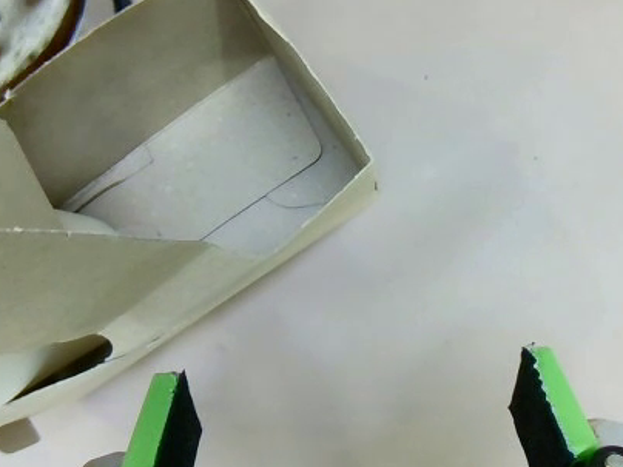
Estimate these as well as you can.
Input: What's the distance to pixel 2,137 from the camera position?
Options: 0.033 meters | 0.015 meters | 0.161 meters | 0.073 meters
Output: 0.161 meters
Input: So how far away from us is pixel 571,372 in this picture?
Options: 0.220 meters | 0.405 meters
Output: 0.220 meters
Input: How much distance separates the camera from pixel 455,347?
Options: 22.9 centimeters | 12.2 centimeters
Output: 22.9 centimeters
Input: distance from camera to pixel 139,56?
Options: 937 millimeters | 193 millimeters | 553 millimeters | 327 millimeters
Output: 193 millimeters
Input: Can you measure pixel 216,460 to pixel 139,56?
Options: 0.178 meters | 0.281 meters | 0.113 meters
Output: 0.178 meters
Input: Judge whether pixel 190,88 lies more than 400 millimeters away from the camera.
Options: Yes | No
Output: No
